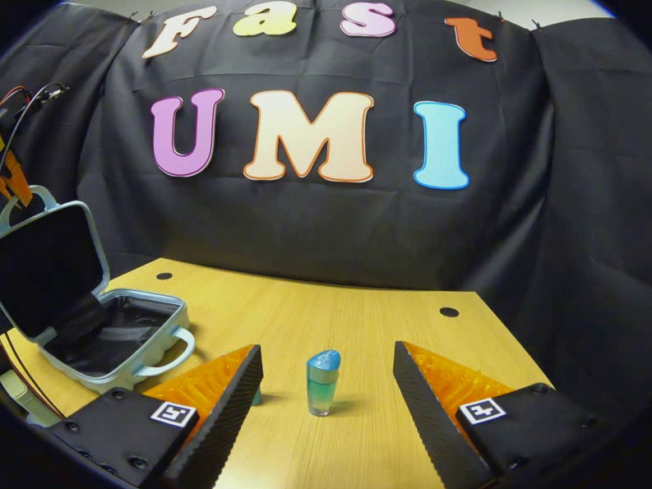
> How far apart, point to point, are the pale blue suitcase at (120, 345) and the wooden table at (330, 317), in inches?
19 in
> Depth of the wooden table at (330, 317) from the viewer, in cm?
It's 62 cm away.
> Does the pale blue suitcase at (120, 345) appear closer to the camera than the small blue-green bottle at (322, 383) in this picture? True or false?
false
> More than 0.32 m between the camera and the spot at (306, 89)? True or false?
true
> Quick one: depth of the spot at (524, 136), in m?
Close to 0.65 m.
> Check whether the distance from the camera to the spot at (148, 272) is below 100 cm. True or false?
true
